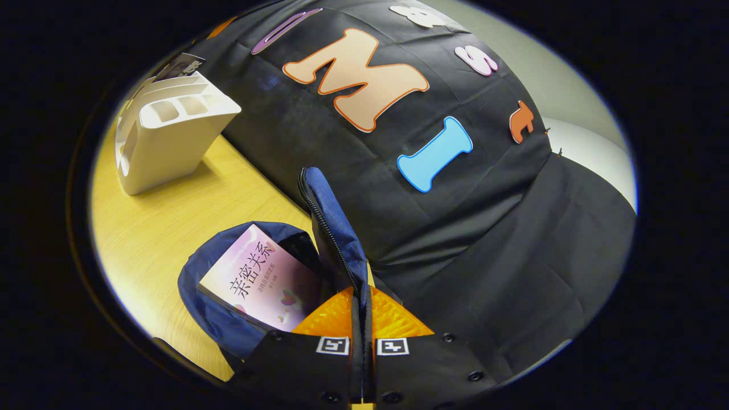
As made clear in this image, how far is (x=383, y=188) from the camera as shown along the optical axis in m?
0.60

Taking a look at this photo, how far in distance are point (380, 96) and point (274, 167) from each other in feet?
1.41

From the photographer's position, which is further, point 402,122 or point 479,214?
point 479,214

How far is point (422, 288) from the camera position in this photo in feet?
2.62

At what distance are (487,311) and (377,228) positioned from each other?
0.68 metres

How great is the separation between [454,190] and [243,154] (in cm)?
78.8

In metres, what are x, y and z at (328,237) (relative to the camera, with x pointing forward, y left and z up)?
(0.123, 0.025, -0.022)

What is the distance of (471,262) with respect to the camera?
0.72 m

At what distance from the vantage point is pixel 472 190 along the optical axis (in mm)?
624

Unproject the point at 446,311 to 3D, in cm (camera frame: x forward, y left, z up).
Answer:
(66.6, -38.2, -53.9)

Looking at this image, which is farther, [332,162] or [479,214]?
[479,214]

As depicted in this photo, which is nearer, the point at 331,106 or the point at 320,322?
the point at 320,322

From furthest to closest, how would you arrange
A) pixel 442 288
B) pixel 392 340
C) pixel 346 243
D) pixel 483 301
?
pixel 442 288
pixel 483 301
pixel 346 243
pixel 392 340

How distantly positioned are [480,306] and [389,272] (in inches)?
19.40

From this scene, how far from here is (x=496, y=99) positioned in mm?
445

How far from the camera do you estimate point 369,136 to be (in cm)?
51.6

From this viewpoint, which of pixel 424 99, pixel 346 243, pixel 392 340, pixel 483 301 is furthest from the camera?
pixel 483 301

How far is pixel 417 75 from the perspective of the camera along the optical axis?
39.9 cm

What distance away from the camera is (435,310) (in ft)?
2.29

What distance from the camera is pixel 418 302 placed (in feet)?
2.51

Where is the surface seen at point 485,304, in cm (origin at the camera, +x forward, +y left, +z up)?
(58.3, -54.5, -49.1)

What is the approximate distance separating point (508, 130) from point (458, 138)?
29.8 centimetres

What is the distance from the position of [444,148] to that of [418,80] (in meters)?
0.27
